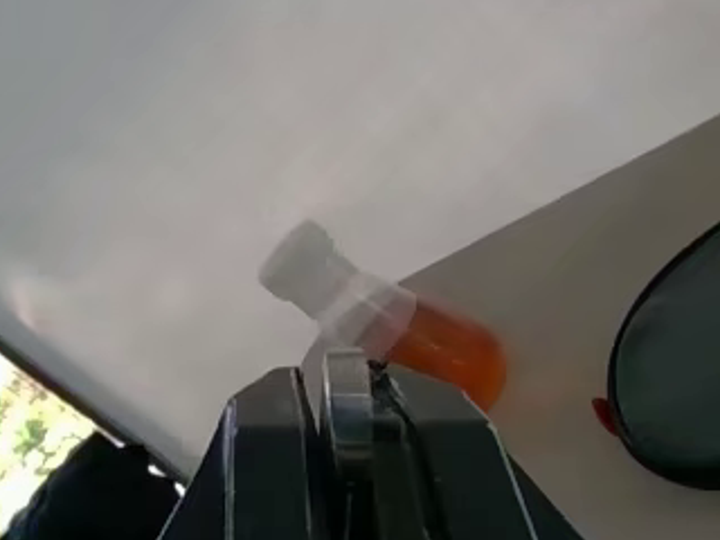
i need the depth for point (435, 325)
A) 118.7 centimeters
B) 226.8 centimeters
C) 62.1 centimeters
C
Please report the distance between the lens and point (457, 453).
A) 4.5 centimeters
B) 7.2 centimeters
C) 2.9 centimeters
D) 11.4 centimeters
B
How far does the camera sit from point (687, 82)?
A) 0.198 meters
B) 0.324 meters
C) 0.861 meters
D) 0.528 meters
C
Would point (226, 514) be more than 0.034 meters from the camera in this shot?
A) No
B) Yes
B
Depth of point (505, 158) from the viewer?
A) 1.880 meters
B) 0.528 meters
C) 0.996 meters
C
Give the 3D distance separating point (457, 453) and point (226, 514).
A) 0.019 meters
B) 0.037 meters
A
